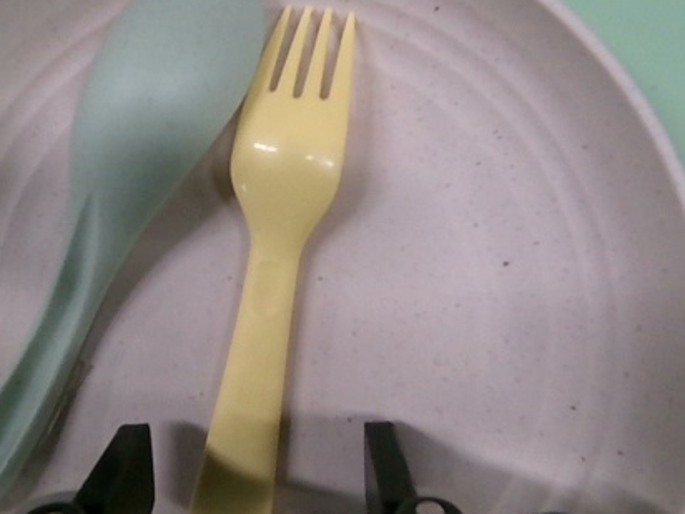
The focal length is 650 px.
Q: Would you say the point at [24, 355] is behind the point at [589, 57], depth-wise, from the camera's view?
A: yes
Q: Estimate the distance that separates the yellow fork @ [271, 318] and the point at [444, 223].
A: Estimated: 0.047m.
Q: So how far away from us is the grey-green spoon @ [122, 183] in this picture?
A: It's roughly 0.141m from the lens.
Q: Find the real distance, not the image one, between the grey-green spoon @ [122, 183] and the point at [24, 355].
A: approx 0.054m
